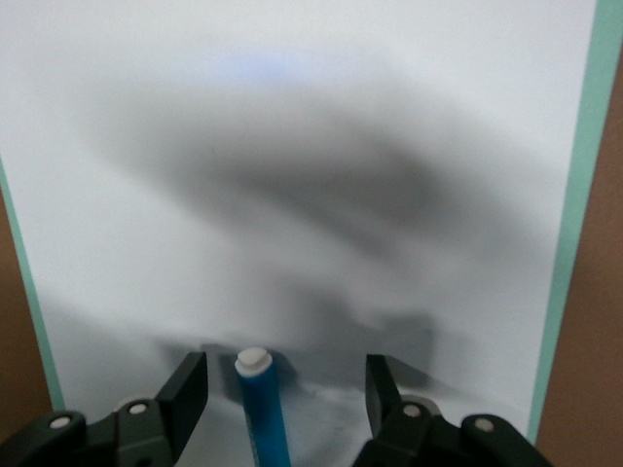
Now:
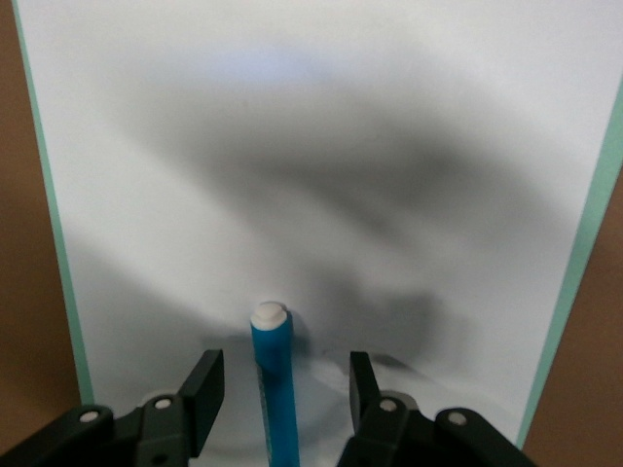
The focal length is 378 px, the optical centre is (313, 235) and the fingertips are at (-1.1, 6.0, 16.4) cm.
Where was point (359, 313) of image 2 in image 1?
[350, 337]
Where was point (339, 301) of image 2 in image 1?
[328, 323]
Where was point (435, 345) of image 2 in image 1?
[431, 365]
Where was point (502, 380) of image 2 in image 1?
[502, 396]
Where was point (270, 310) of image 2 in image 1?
[254, 355]
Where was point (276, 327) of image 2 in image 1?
[261, 373]
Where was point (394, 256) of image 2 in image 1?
[384, 277]
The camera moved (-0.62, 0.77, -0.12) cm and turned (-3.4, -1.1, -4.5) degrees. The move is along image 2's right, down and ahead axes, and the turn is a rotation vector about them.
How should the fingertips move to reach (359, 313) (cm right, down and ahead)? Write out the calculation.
Same point in image 1: (350, 337)
Lens distortion: small
With the camera's turn undone = (350, 337) rotated by (3.4, 1.1, 4.5) degrees = (350, 316)
Parallax in x = 350 - 359 = -9 px, too small to triangulate
Depth ≈ 16.0 cm
Right of the camera = (x - centre x) · depth / focal length = (359 - 313) · 16.0 / 378 = 1.9 cm
Down from the camera = (y - centre y) · depth / focal length = (313 - 235) · 16.0 / 378 = 3.3 cm
Offset = (right, down, depth) - fingertips = (1.9, 3.3, 16.0) - (-1.1, 6.0, 16.4) = (3.0, -2.7, -0.4) cm
Would closing now pinch that exact spot? no
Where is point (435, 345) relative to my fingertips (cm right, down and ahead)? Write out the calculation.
Same point in image 1: (431, 365)
Lens distortion: small
With the camera's turn undone = (431, 365) rotated by (3.4, 1.1, 4.5) degrees = (427, 350)
Parallax in x = 427 - 435 = -8 px, too small to triangulate
Depth ≈ 16.0 cm
Right of the camera = (x - centre x) · depth / focal length = (435 - 313) · 16.0 / 378 = 5.2 cm
Down from the camera = (y - centre y) · depth / focal length = (345 - 235) · 16.0 / 378 = 4.7 cm
Offset = (right, down, depth) - fingertips = (5.2, 4.7, 16.0) - (-1.1, 6.0, 16.4) = (6.3, -1.3, -0.4) cm
Would closing now pinch that exact spot? no
